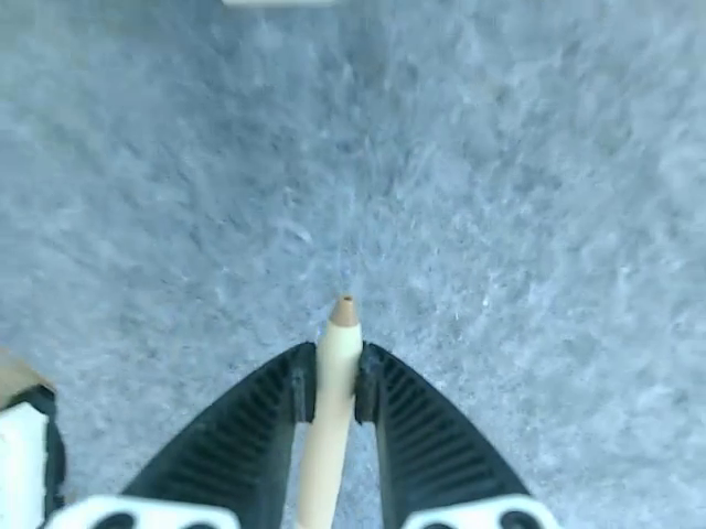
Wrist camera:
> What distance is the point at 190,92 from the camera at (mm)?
166mm.
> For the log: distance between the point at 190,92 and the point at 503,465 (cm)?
14.7cm.
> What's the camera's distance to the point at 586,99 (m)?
0.163m.
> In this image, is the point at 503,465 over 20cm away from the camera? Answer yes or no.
No.
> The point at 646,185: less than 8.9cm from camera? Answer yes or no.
No.
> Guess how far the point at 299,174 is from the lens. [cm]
17.1cm.
